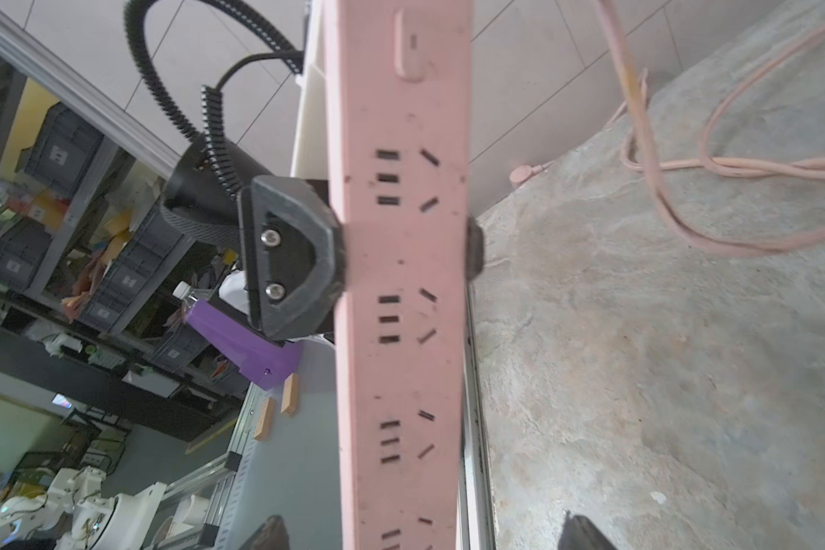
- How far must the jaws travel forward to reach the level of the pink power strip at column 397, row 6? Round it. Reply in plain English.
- Close to 7cm.
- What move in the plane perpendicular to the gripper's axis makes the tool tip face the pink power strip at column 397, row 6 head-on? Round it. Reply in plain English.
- That's 1cm to the left and 11cm up.
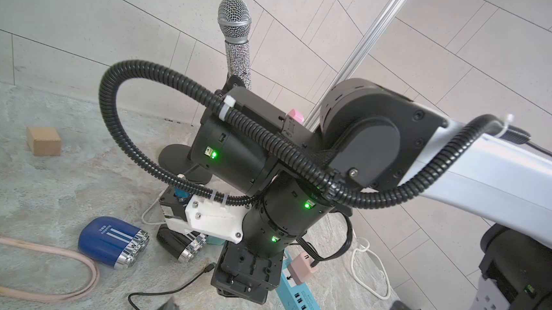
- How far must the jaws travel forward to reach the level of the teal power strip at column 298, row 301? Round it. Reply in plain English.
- Close to 21cm.
